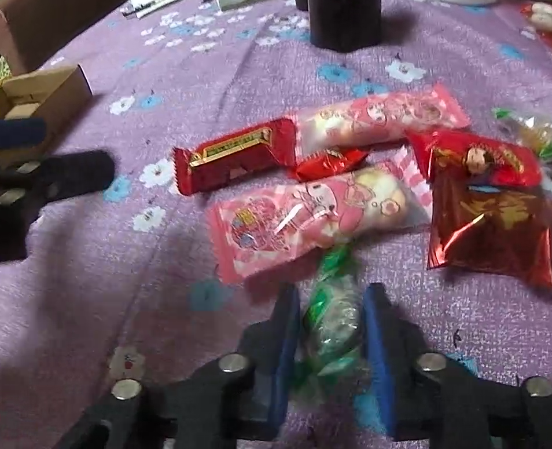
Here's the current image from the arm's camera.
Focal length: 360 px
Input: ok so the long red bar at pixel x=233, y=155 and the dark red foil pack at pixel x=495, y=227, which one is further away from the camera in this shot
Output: That would be the long red bar.
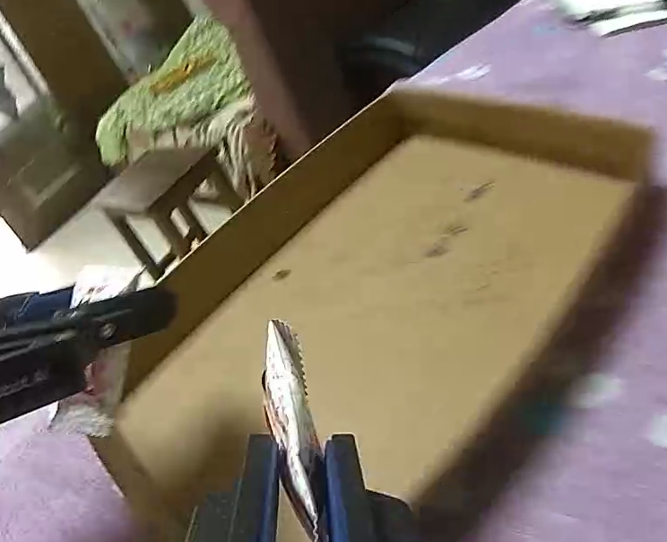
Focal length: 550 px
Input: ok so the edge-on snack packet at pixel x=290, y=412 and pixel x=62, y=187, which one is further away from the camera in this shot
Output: That would be pixel x=62, y=187.
